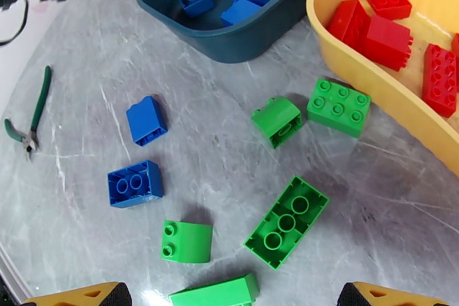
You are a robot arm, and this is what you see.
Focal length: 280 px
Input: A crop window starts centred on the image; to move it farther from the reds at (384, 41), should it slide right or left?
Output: left
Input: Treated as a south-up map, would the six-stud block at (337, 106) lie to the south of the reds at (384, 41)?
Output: no
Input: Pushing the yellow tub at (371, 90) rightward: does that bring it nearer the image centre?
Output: no
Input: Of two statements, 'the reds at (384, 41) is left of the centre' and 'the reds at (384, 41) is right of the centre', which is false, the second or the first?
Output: the first
